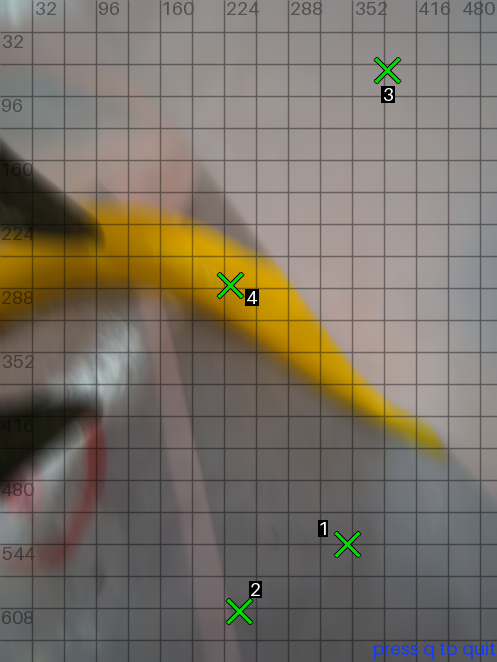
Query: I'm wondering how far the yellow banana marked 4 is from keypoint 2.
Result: 104 mm
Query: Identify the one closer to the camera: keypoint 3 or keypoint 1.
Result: keypoint 1
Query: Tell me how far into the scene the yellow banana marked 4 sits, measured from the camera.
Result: 108 mm
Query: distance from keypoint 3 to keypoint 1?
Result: 265 mm
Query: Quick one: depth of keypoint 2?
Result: 86 mm
